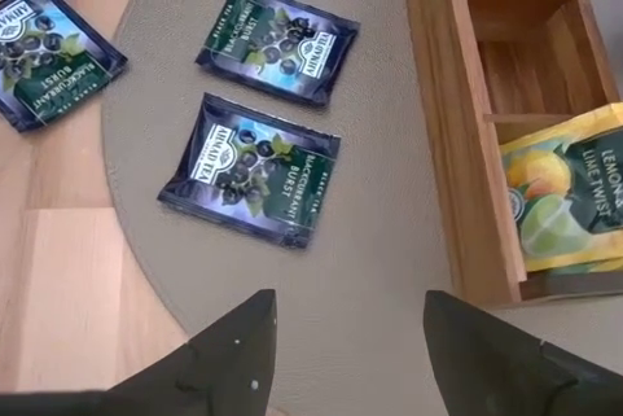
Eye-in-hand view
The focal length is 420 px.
Pointing the TCP at the wooden tray located at (514,71) means moving it in the image up.
In its own frame, the gripper should go toward the dark blackcurrant packet located at (25,49) by 16.1 centimeters left and 6.9 centimeters up.
In this image, the wooden tray located at (514,71) sits on the gripper's right.
Aligning the claw with the yellow-green tea packet located at (586,215) in the tool frame takes 10.2 centimeters right and 0.1 centimeters up.
Depth-wise, along the approach, the yellow-green tea packet located at (586,215) lies in front of the fingers by 7.2 centimeters.
Only counting the approach direction, the wooden tray located at (514,71) is forward of the fingertip plane by 17.1 centimeters.
